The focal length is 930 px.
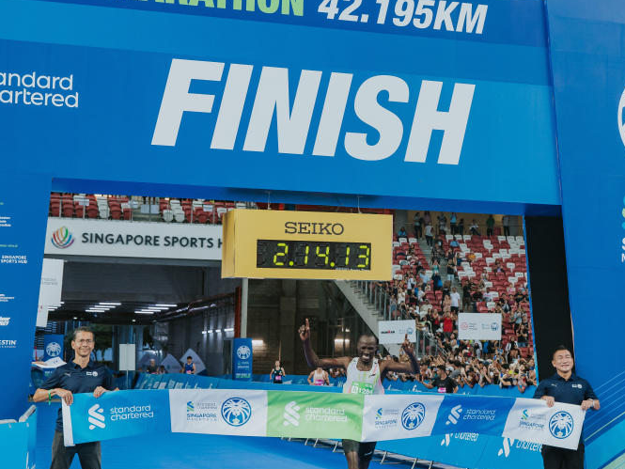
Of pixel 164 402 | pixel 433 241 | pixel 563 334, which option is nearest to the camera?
pixel 164 402

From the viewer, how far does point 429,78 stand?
9.77 meters

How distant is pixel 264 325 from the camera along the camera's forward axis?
34228 millimetres

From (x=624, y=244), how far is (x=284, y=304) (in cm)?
2508

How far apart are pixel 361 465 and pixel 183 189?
322 centimetres

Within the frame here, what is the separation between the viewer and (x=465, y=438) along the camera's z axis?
13.4 meters

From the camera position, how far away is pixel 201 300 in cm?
3803

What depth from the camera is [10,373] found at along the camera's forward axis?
27.9 ft

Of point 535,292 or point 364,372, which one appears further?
point 535,292

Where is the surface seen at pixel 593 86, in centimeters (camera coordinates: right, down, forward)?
(305, -161, 1002)

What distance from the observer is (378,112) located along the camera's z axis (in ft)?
31.6

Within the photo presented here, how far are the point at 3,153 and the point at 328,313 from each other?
83.3 feet

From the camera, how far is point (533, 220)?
1085 centimetres

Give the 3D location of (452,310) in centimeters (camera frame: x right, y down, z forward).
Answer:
(422, 229, 2794)

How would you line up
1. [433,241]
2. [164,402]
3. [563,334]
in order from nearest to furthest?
[164,402] → [563,334] → [433,241]

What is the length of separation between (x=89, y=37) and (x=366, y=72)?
2738 millimetres

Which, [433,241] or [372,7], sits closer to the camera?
[372,7]

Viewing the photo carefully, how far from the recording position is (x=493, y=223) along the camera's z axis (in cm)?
3541

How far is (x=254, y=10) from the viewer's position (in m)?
9.49

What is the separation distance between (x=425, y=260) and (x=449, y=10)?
22164 millimetres

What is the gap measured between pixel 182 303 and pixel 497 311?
16684 mm

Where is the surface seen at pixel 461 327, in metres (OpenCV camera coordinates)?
(2.89, 1.80, 17.91)
